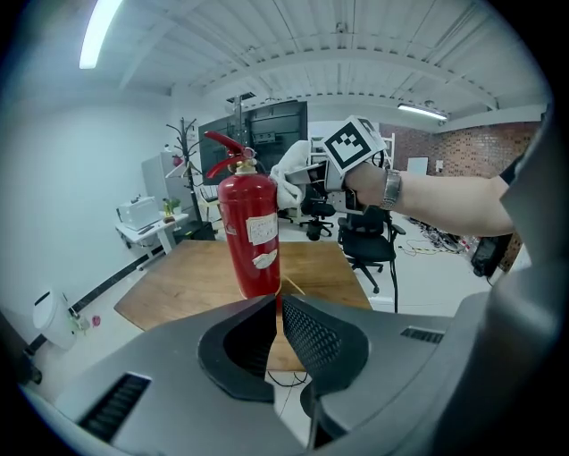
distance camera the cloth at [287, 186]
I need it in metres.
Depth: 0.28 m.
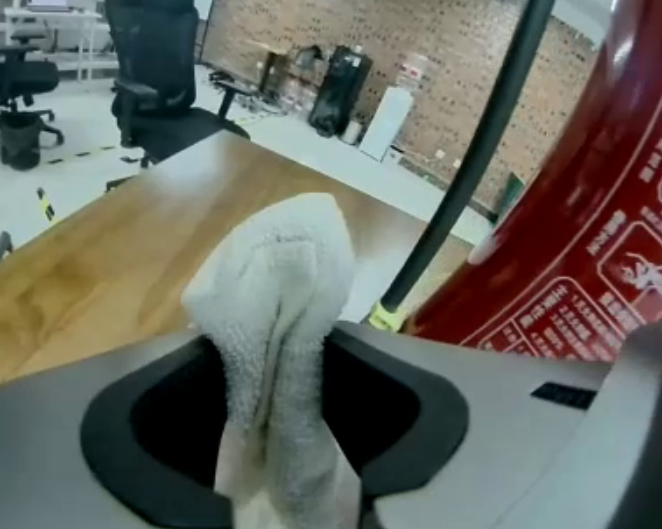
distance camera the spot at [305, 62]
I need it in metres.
Depth: 2.55 m.
